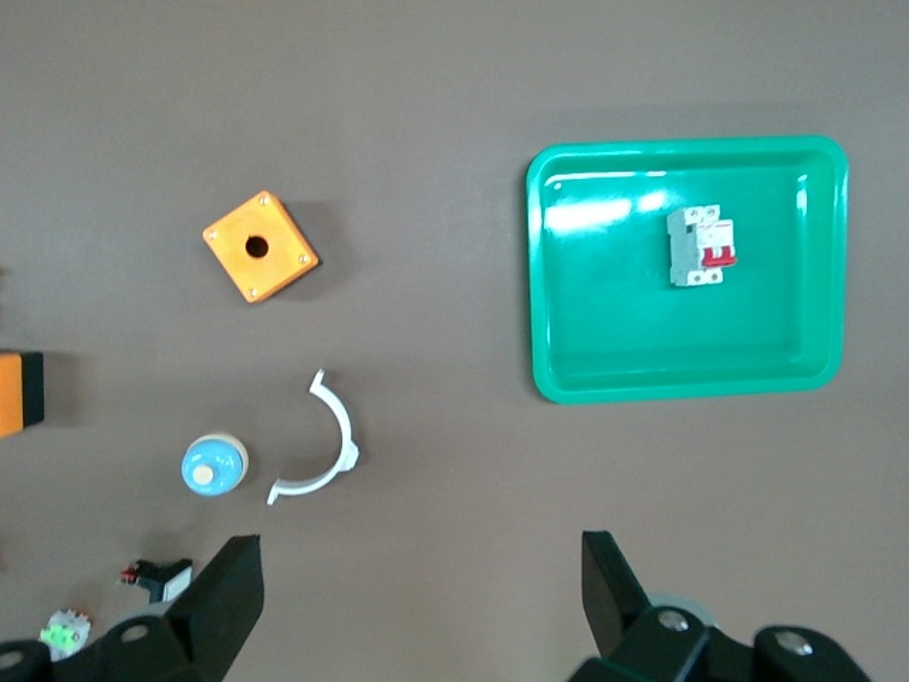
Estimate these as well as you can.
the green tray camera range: 596 millimeters
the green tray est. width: 331 millimeters
